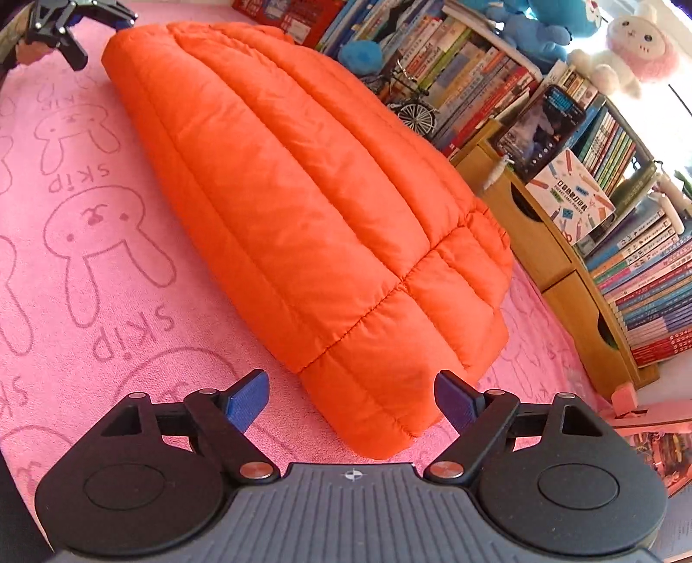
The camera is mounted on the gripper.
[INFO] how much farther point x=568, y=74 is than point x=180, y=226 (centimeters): 16.7
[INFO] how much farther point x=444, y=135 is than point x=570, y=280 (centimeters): 7.0
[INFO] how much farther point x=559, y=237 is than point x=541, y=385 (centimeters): 11.8
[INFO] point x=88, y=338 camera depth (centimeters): 12.0
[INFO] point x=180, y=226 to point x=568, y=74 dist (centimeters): 60.2
